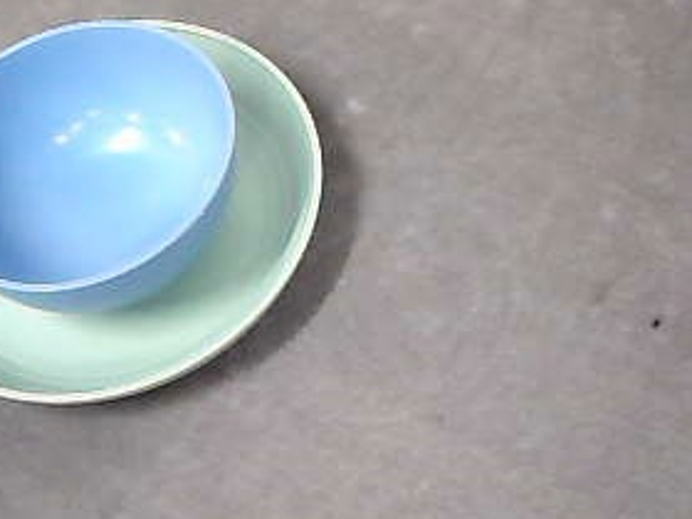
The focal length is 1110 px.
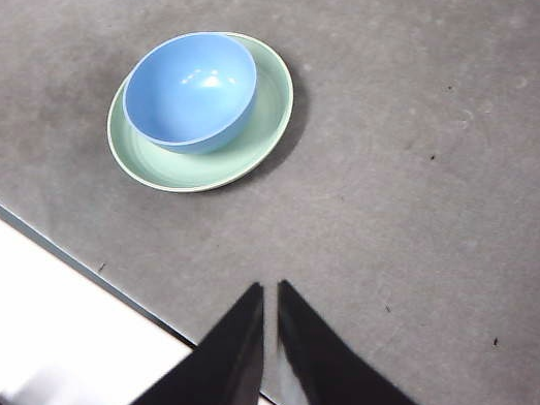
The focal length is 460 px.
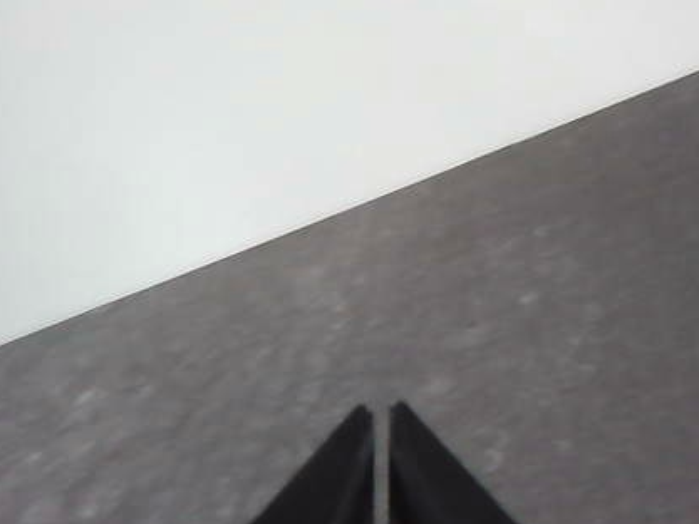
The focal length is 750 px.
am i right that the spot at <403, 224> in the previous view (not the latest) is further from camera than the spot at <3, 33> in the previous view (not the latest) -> Nope
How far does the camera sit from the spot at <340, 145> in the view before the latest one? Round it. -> The camera is separated from the spot at <340, 145> in the view before the latest one by 18 in.
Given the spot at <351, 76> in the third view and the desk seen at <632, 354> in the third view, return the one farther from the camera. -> Of the pair the spot at <351, 76> in the third view and the desk seen at <632, 354> in the third view, the one farther out is the spot at <351, 76> in the third view.
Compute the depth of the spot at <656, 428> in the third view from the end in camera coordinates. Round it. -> The spot at <656, 428> in the third view from the end lies at roughly 17 in from the camera.
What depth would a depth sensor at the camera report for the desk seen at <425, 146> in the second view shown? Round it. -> The desk seen at <425, 146> in the second view shown has a depth from the camera of 17 in.
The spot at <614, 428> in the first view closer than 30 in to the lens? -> Yep
